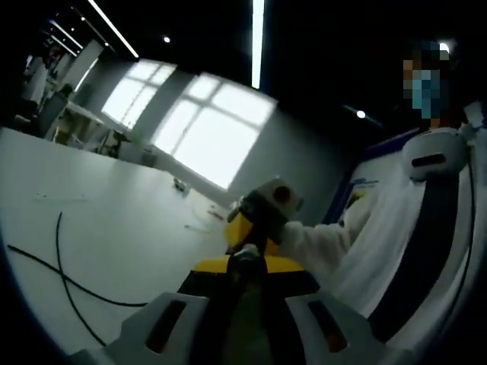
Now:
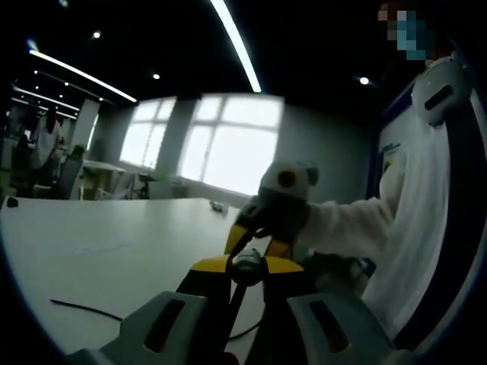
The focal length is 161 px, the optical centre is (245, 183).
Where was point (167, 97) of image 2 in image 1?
[168, 63]
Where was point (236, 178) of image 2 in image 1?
[205, 162]
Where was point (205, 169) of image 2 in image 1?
[179, 145]
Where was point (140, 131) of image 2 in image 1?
[130, 88]
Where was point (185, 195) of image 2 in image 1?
[152, 164]
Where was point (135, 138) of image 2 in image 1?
[122, 93]
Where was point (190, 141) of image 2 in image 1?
[174, 113]
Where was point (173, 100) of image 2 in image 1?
[172, 68]
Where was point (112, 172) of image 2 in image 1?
[90, 121]
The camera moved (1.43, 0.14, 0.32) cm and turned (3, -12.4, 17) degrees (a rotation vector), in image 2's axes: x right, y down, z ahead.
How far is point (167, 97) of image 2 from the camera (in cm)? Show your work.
In image 1: (168, 63)
Lens distortion: too large to triangulate
Depth ≈ 302.0 cm
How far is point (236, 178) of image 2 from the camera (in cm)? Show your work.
In image 1: (205, 162)
Lens distortion: small
With the camera's turn undone = (205, 162) rotated by (-3, 12.4, -17) degrees = (237, 178)
Parallax in x = 237 - 236 = 1 px, too small to triangulate
Depth ≈ 261.0 cm
